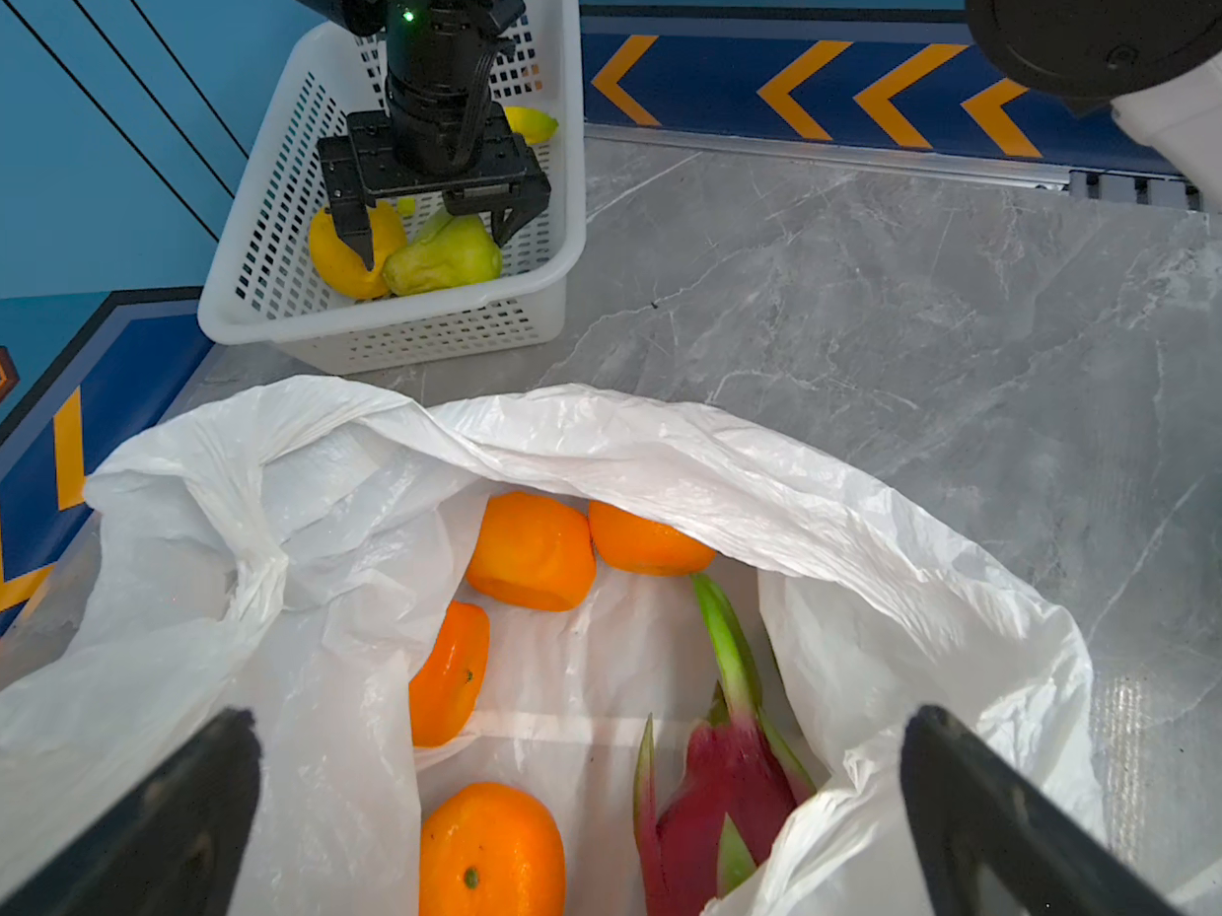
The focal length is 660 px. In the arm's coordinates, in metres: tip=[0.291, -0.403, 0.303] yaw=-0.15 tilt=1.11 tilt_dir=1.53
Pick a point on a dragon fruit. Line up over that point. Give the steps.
Dragon fruit: pixel (714, 792)
Spot straight below the gripper: (692, 840)
Error right in the picture: about 0.011 m
Error up in the picture: about 0.016 m
Picture right, in the arm's axes = (cos(yaw), sin(yaw)) = (cos(-0.15), sin(-0.15)) = (0.989, -0.149)
Picture up, in the arm's axes = (-sin(yaw), cos(yaw)) = (0.149, 0.989)
Move = error right * picture right + error up * picture up = 0.011 * (0.989, -0.149) + 0.016 * (0.149, 0.989) = (0.013, 0.014) m
Target = tip + move = (0.291, -0.403) + (0.013, 0.014) = (0.304, -0.389) m
Length of the move = sqrt(0.013^2 + 0.014^2) = 0.019 m
Lined up to begin with (within 0.02 m)? 0.019 < 0.02, so yes
